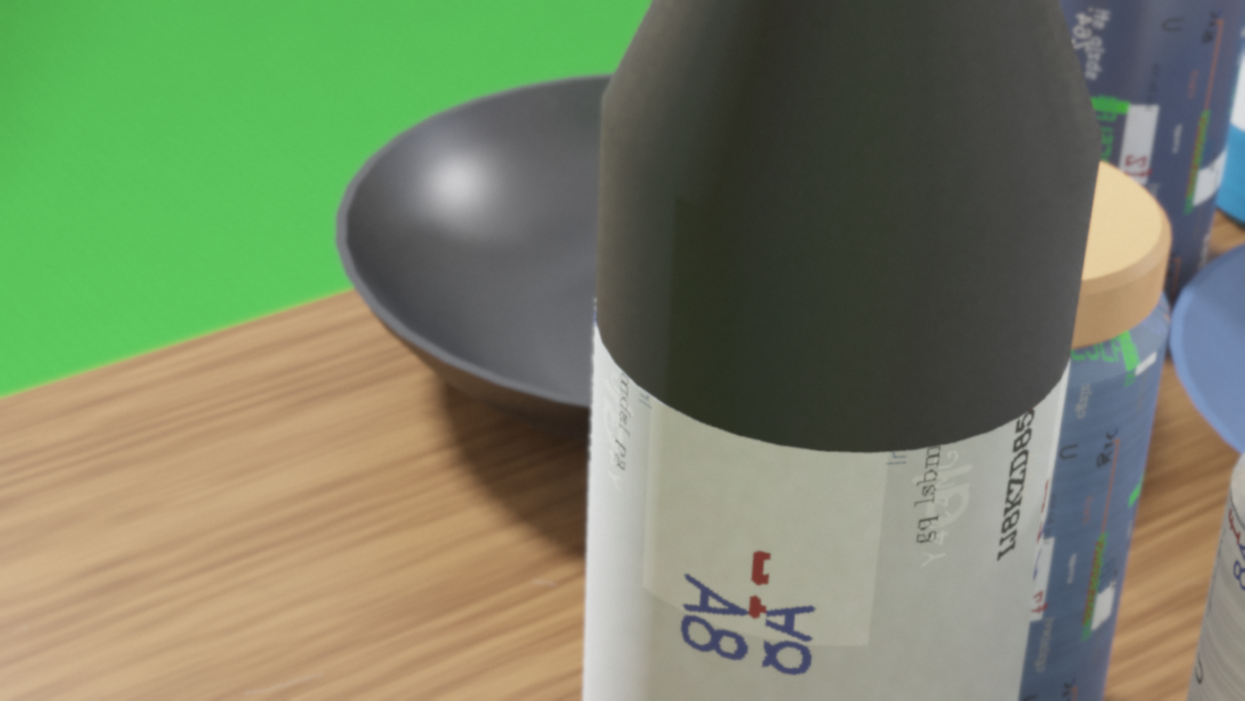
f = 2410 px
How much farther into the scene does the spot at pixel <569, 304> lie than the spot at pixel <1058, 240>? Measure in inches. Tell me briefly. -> Looks like 13 inches.
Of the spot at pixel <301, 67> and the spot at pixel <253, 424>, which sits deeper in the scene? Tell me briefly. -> The spot at pixel <301, 67> is farther.
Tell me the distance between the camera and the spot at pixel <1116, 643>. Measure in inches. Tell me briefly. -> Somewhere near 22 inches.
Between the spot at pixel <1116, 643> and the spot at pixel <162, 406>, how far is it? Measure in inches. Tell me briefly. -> approx 10 inches
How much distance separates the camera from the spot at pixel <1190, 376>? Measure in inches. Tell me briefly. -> The depth is 24 inches.
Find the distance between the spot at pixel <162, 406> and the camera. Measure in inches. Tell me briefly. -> The spot at pixel <162, 406> sits about 25 inches away.
